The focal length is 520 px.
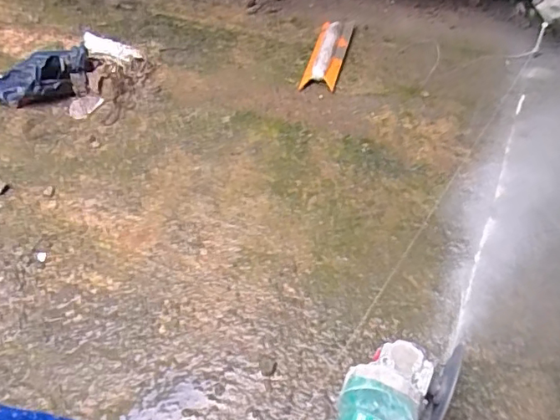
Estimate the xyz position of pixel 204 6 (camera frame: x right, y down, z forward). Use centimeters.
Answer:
(-14.9, -40.2, 101.7)

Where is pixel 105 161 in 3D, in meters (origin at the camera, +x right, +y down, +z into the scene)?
(-0.263, -0.074, 0.778)

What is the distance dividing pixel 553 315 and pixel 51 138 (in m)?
0.751

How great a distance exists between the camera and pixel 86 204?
73.1cm

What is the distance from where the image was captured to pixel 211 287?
631 millimetres

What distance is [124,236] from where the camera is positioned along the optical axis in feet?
2.263

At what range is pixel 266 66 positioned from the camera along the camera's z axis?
88.3 cm

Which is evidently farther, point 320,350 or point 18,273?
point 18,273

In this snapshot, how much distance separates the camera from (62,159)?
0.784 metres

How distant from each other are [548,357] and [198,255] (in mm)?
416

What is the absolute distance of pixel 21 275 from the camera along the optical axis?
2.170ft

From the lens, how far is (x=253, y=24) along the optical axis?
3.143 feet

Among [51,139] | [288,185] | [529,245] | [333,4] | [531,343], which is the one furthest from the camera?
[333,4]

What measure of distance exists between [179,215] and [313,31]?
0.441 metres

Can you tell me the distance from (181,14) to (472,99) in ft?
1.886

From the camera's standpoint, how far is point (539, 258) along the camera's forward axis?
2.000ft

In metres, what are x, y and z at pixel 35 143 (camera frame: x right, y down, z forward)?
(-0.387, -0.105, 0.816)

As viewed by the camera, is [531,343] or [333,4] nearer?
[531,343]

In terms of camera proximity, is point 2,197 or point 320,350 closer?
point 320,350

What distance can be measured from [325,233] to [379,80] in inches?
12.13

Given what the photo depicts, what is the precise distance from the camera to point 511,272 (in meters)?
0.601

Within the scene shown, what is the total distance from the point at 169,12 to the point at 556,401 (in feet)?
2.973

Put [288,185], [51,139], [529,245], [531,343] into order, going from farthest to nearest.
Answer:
[51,139]
[288,185]
[529,245]
[531,343]
